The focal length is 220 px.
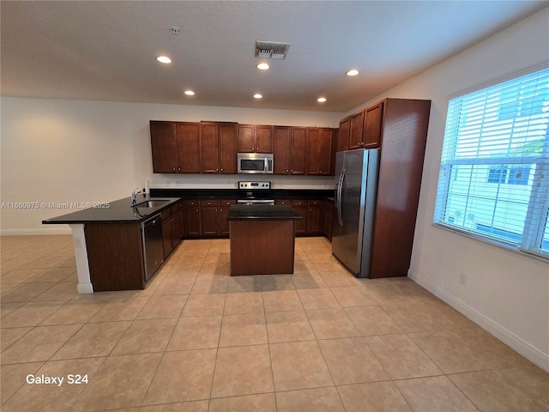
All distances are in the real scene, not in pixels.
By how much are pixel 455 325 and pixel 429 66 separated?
2.93 meters

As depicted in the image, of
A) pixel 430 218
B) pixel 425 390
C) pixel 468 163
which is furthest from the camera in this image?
pixel 430 218

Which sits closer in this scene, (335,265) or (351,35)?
(351,35)

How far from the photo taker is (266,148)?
464 centimetres

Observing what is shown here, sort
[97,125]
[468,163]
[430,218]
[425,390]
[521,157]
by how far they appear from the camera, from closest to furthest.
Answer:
[425,390]
[521,157]
[468,163]
[430,218]
[97,125]

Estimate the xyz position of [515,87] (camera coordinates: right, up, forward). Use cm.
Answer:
(208, 103, 193)

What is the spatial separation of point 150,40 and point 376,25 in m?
2.13

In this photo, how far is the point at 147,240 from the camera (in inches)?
110

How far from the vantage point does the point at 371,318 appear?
7.43 ft

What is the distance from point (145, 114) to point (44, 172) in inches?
92.2

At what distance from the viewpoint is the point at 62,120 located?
439 cm

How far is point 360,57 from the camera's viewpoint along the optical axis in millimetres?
2490

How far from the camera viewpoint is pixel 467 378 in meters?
1.62

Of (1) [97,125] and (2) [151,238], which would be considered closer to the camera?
(2) [151,238]

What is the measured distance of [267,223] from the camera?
3.01 metres

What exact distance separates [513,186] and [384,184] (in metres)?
1.14

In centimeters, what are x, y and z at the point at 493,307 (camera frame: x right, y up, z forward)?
(204, -95, 207)

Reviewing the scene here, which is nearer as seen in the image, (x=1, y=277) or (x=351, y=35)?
(x=351, y=35)

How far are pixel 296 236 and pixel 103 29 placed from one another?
4.27 metres

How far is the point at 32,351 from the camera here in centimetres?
179

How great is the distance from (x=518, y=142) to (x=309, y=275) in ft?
8.33

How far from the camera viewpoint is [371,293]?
2729mm

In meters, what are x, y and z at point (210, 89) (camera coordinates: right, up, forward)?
(-1.04, 1.90, 3.64)
